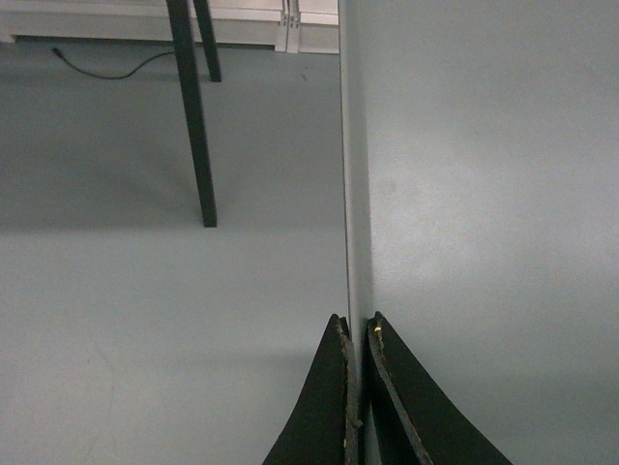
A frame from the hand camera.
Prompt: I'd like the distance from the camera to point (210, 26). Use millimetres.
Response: Approx. 1061 mm

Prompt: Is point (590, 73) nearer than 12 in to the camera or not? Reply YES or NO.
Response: YES

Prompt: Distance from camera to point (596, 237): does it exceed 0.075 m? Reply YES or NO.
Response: YES

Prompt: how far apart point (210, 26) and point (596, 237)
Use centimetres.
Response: Approx. 117.2 cm

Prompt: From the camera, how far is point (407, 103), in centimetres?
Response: Approx. 12.7 cm

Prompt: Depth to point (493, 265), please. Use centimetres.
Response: Approx. 11.1 cm

